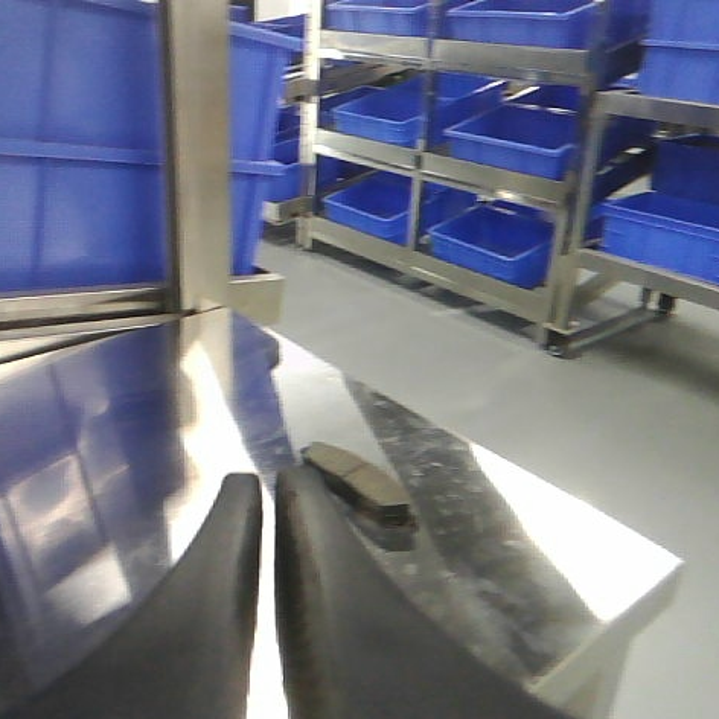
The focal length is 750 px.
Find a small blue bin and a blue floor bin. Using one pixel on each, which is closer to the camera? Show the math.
Small blue bin: at (695, 72), depth ≈ 205.6 cm
Blue floor bin: at (492, 143), depth ≈ 255.9 cm
Compare the depths: 205.6 < 255.9
Closer: small blue bin
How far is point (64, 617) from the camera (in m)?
0.440
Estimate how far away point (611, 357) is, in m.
2.662
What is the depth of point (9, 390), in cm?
69.3
